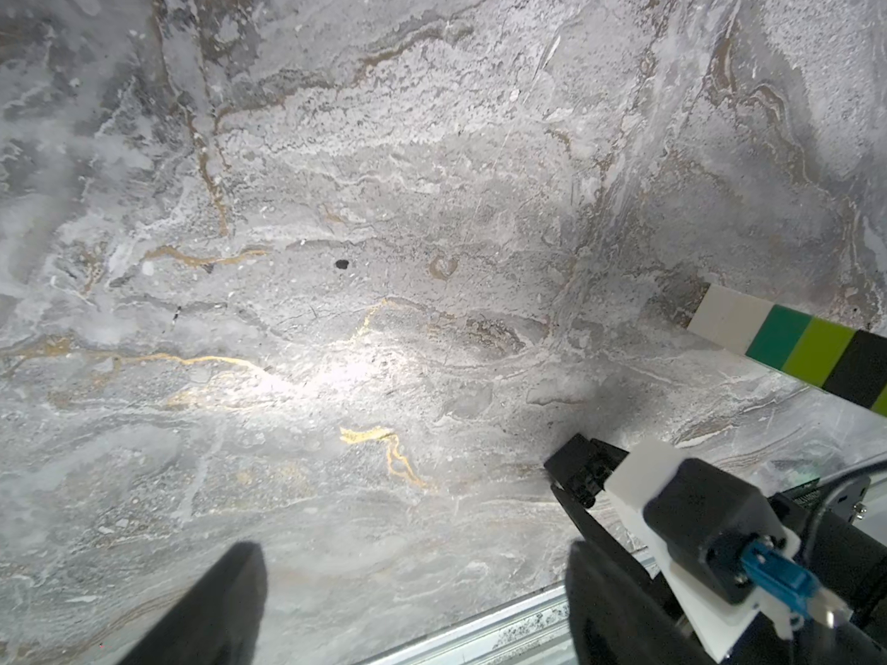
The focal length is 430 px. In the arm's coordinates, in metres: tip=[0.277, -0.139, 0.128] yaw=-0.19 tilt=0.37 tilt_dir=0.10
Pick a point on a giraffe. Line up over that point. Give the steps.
Giraffe: pixel (843, 363)
Going straight down, the gripper lands at: (328, 354)
Error right in the image ≈ 0.238 m
Error up in the image ≈ -0.008 m
Image right, in the arm's axes = (cos(yaw), sin(yaw)) = (cos(-0.19), sin(-0.19)) = (0.982, -0.189)
Image up, in the arm's axes = (-sin(yaw), cos(yaw)) = (0.189, 0.982)
Move = error right × image right + error up × image up = 0.238 × (0.982, -0.189) + (-0.008) × (0.189, 0.982) = (0.232, -0.053) m
Target = tip + move = (0.277, -0.139) + (0.232, -0.053) = (0.509, -0.192) m
Length of the move = √(0.232² + (-0.053)²) = 0.238 m
Lined up to begin with (within 0.02 m)? 0.238 ≥ 0.02, so no
